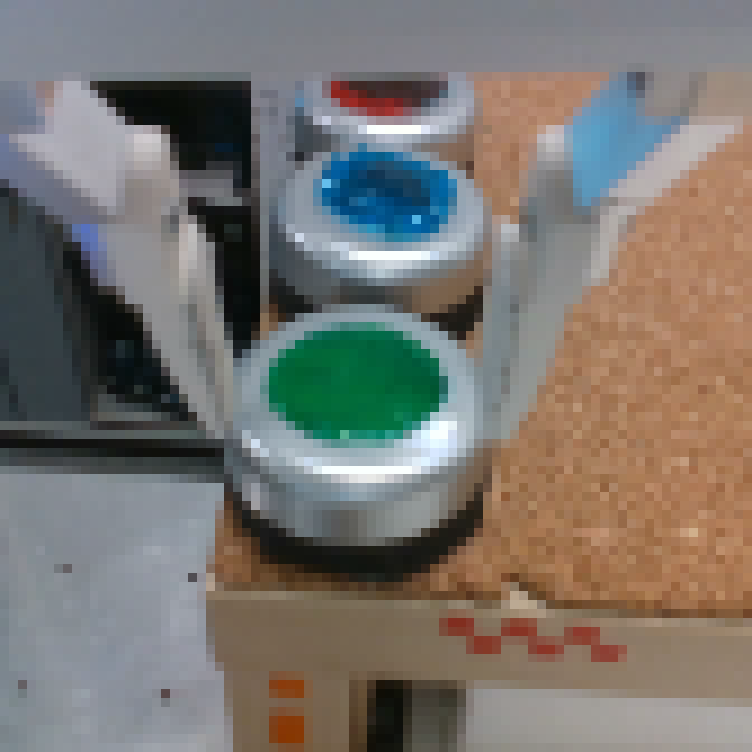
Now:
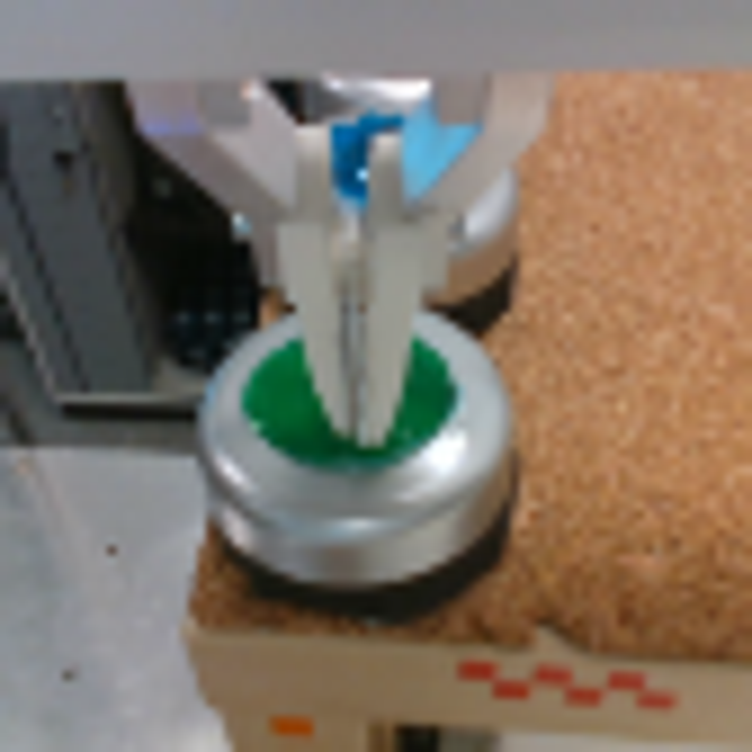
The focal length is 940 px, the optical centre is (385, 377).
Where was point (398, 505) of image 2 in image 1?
[396, 475]
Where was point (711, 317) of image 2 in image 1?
[652, 336]
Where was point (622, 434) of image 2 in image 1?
[576, 429]
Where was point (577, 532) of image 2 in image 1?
[541, 509]
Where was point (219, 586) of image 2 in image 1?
[235, 550]
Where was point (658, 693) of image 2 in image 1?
[608, 645]
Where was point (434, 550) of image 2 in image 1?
[425, 515]
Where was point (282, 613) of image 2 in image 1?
[289, 573]
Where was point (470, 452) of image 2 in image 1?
[459, 432]
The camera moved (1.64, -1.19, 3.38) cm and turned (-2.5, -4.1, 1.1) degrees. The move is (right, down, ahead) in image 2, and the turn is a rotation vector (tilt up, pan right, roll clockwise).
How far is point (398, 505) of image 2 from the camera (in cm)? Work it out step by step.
In image 1: (396, 475)
Lens distortion: small
Corrected for the turn = (396, 475) rotated by (2.5, 4.1, -1.1) degrees = (465, 433)
Disparity in y = 433 − 505 = -72 px
Pixels from centre = 433 − 377 = 56 px
Depth = (focal length × move down − pixels from centre × move ahead) ÷ disparity = (940 × (-1.19) − 56 × 3.38) ÷ (-72) = (-1118.6 − 189.28) ÷ (-72) = -1307.88 ÷ (-72) = 18.2 cm
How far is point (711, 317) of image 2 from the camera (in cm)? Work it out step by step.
In image 1: (652, 336)
Lens distortion: small
Corrected for the turn = (652, 336) rotated by (2.5, 4.1, -1.1) degrees = (726, 287)
Disparity in y = 287 − 317 = -30 px
Pixels from centre = 287 − 377 = -90 px
Depth = (focal length × move down − pixels from centre × move ahead) ÷ disparity = (940 × (-1.19) − (-90) × 3.38) ÷ (-30) = (-1118.6 − (-304.2)) ÷ (-30) = -814.4 ÷ (-30) = 27.1 cm
